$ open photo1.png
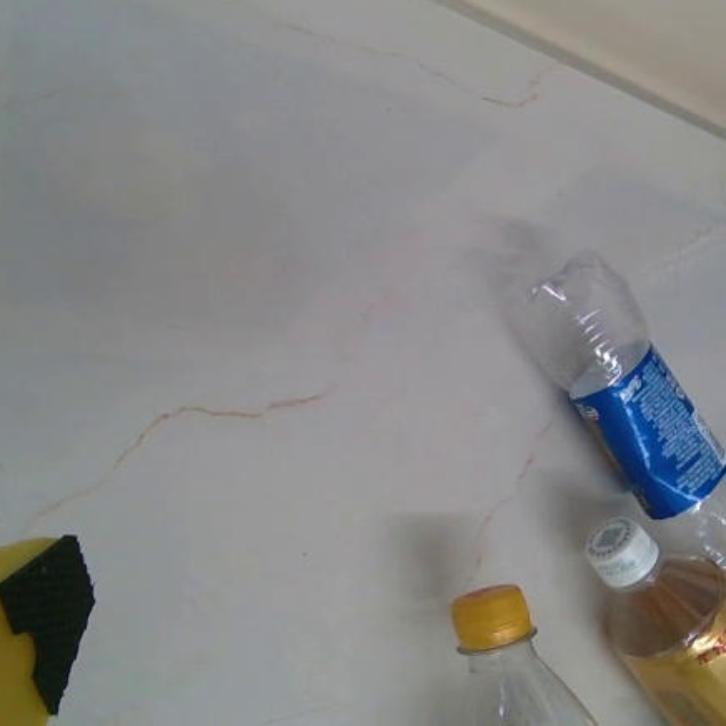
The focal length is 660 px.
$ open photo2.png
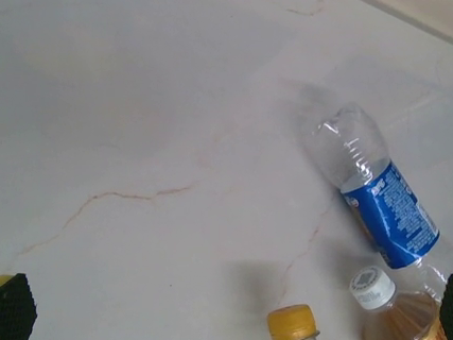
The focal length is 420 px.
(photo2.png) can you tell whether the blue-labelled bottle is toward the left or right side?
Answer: right
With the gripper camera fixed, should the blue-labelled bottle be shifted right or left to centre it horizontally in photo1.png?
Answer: left
